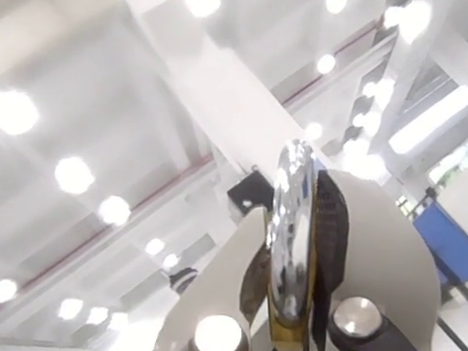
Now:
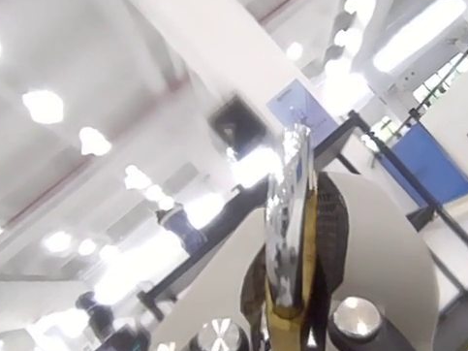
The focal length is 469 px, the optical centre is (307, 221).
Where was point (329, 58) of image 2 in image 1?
[348, 138]
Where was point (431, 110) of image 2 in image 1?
[447, 189]
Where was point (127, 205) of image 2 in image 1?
[142, 273]
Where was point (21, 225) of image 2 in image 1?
[37, 289]
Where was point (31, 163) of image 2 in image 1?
[53, 229]
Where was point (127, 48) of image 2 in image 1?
[155, 124]
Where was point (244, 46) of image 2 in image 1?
[267, 124]
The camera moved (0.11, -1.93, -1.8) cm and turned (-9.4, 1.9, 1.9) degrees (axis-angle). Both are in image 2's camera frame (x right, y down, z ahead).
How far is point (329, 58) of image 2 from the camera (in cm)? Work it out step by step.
Match in image 1: (348, 138)
Lens distortion: small
Corrected for the turn = (348, 138) rotated by (9.4, -1.9, -1.9) degrees = (330, 55)
Disparity in y = 55 − 58 = -3 px, too small to triangulate
Depth ≈ 720.6 cm
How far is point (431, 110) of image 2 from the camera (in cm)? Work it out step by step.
Match in image 1: (447, 189)
Lens distortion: small
Corrected for the turn = (447, 189) rotated by (9.4, -1.9, -1.9) degrees = (431, 106)
Disparity in y = 106 − 110 = -4 px, too small to triangulate
Depth ≈ 395.5 cm
